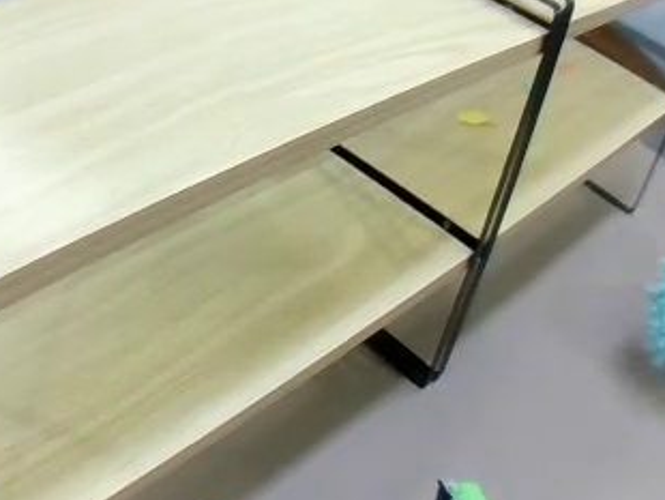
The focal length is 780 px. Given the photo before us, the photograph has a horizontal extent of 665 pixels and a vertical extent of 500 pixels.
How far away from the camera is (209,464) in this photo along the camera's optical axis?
22.69 inches

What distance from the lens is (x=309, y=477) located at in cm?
58.4

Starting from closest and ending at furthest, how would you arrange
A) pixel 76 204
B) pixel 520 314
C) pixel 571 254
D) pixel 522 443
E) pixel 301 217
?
pixel 76 204 → pixel 301 217 → pixel 522 443 → pixel 520 314 → pixel 571 254

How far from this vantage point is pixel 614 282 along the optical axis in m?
0.815

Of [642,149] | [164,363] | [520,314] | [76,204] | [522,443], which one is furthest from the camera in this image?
[642,149]

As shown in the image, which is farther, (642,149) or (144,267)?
(642,149)

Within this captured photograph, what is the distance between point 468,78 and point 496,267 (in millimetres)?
425

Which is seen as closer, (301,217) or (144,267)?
(144,267)

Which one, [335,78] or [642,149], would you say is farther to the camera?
[642,149]

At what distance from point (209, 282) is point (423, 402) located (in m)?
0.246

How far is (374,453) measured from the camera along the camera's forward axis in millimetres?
610

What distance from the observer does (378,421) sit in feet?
2.080

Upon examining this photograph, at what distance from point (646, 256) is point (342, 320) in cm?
50.9

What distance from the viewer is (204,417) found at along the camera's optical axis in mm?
425

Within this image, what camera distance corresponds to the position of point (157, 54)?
0.351m

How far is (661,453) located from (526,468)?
145 mm

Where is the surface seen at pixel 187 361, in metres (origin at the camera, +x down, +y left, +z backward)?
(0.066, 0.085, -0.451)

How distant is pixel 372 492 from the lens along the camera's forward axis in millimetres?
582

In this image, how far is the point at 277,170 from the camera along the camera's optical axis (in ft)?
1.040

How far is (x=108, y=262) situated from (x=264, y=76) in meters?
0.211

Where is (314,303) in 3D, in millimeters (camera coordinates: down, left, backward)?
(34, 12, -503)

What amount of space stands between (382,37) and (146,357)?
0.749 feet

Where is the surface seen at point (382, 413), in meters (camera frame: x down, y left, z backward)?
(0.135, -0.044, -0.640)
